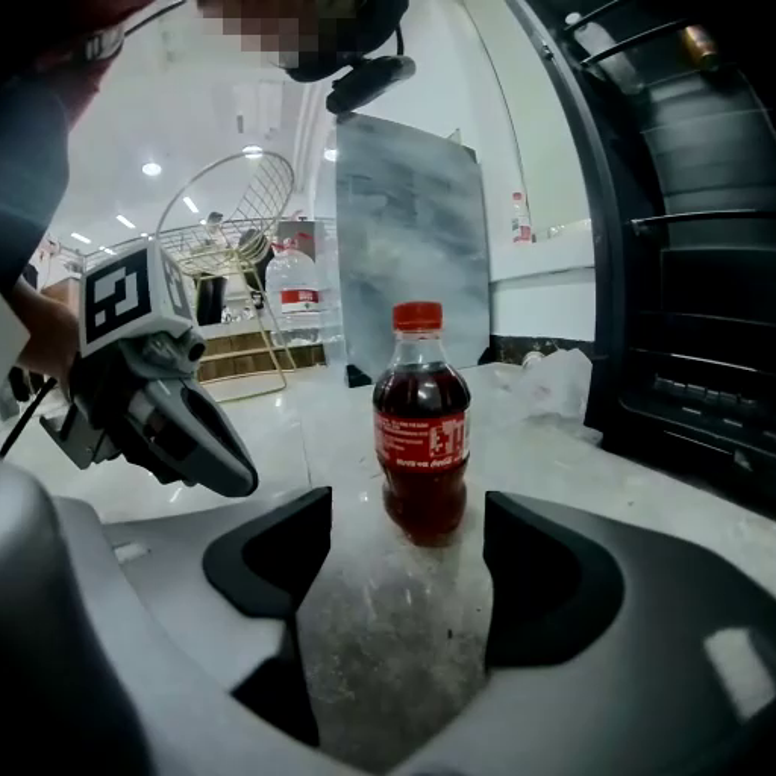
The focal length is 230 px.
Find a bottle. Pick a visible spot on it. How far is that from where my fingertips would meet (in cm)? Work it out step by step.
Where the fingertips would meet: pixel (391, 481), depth ≈ 10.7 cm
Bottle: pixel (420, 397), depth ≈ 11.9 cm
Ahead = object depth - fingertip depth = 11.9 - 10.7 = 1.2 cm
Right of the fingertips ≈ 1.5 cm
Down from the fingertips ≈ -4.1 cm
Straight-line distance = √(ahead² + right² + down²) = √(1.2² + 1.5² + (-4.1)²) = 4.5 cm
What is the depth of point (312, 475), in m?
0.234
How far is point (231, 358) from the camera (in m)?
0.914
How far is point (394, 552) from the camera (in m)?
0.136
